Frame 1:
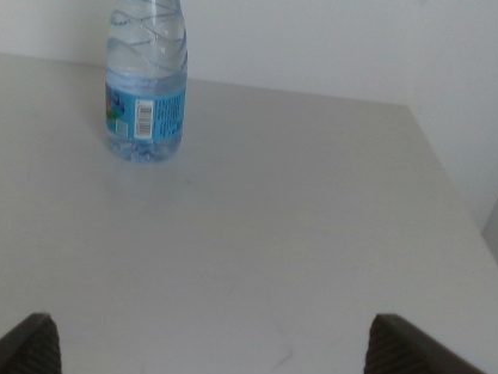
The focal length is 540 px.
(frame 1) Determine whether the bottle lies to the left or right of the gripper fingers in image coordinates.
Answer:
left
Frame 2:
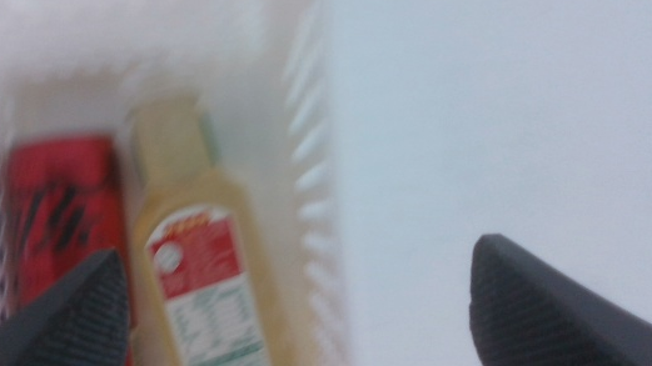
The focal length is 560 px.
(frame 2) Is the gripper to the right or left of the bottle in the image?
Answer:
right
